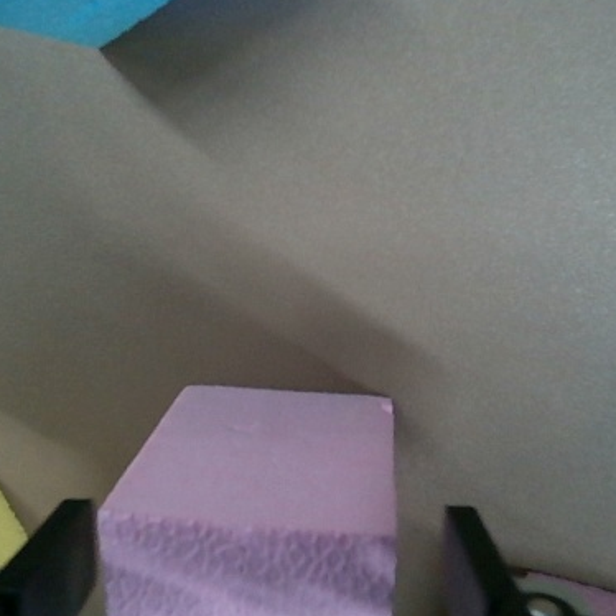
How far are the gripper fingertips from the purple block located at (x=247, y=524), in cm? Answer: 4.9
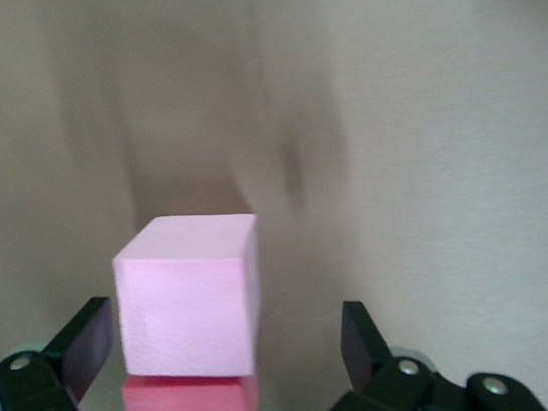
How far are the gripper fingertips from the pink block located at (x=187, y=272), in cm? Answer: 2.8
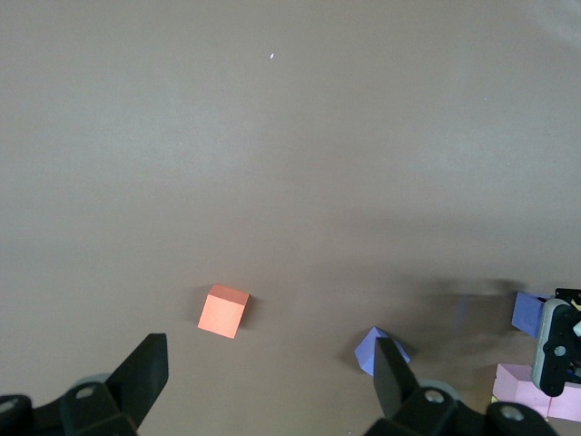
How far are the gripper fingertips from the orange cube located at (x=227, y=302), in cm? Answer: 41.6
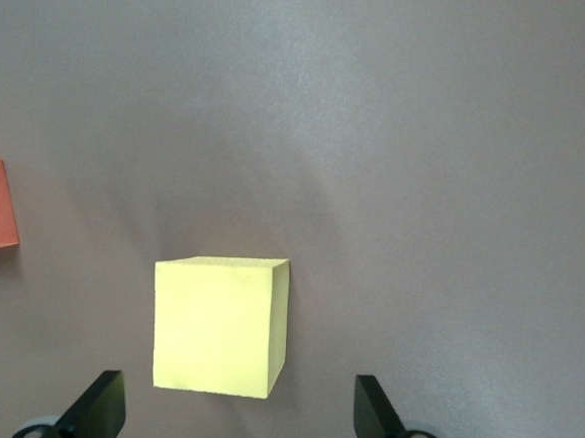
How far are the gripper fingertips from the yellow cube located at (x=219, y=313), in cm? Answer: 4.1
